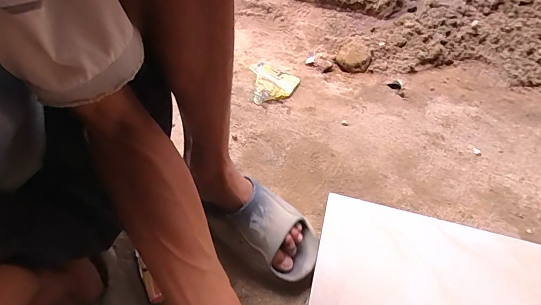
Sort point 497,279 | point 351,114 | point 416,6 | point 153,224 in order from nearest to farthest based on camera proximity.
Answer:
point 153,224, point 497,279, point 351,114, point 416,6

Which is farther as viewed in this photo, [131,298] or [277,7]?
[277,7]

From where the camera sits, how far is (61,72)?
24.3cm

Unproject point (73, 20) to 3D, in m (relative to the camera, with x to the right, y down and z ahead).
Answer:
(-0.139, -0.093, 0.238)

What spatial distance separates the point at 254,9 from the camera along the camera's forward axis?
103.1cm

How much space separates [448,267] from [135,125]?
18.66 inches

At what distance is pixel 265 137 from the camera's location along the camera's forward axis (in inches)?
28.28

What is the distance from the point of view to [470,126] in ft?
2.534

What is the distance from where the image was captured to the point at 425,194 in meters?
0.660

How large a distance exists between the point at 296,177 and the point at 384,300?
274mm

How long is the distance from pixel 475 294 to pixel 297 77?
0.580 m

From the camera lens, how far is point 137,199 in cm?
32.2

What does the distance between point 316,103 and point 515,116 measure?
18.97 inches

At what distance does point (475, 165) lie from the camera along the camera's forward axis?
0.714m

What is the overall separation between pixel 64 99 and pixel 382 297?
18.09 inches

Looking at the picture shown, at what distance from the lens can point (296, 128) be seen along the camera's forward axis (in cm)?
73.1

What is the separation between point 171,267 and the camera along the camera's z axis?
0.294 m

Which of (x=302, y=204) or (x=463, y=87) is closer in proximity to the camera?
(x=302, y=204)

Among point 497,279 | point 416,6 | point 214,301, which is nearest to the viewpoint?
point 214,301

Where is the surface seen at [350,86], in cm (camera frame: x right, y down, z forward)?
(19.9, -16.3, 83.3)

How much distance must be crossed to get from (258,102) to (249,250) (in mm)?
357

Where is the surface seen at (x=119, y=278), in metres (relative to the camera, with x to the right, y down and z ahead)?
(-0.247, 0.205, 0.550)

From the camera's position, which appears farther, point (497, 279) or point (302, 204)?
point (302, 204)
